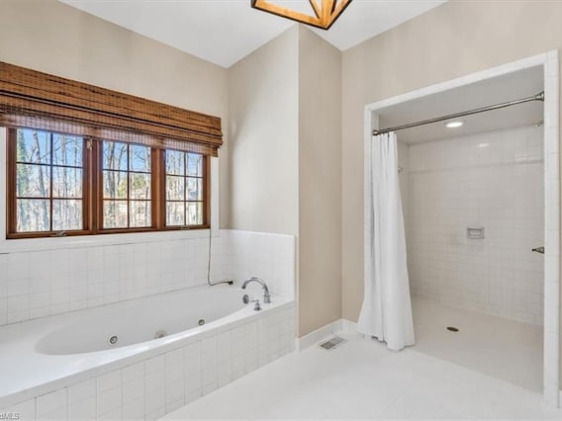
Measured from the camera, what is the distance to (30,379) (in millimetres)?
1385

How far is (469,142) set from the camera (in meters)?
3.48

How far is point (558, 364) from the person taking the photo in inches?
65.8

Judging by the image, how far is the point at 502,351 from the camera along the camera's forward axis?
7.77ft

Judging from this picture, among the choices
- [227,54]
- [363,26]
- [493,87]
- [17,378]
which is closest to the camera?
[17,378]

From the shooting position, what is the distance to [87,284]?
2342mm

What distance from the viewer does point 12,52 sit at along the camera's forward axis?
2075mm

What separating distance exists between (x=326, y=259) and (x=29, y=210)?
2.35m

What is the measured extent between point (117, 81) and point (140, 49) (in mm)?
387

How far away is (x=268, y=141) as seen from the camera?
8.96 ft

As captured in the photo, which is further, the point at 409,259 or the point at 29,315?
the point at 409,259

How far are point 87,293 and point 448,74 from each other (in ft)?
10.7

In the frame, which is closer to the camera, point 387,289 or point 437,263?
point 387,289

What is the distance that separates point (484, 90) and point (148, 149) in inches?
113

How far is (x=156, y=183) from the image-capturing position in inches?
109

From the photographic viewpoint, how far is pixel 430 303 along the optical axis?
365 cm

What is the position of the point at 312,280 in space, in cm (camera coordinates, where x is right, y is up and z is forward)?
(28, -62, 258)

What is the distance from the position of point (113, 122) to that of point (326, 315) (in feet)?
8.23

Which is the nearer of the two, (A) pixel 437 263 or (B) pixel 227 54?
(B) pixel 227 54

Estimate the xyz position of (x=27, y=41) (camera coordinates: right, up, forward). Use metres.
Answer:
(-1.79, 1.20, 2.13)

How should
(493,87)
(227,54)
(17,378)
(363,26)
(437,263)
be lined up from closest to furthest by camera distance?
(17,378)
(493,87)
(363,26)
(227,54)
(437,263)

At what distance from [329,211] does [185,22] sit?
206 cm

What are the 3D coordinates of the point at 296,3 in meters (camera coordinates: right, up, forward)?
(0.12, 1.56, 2.17)
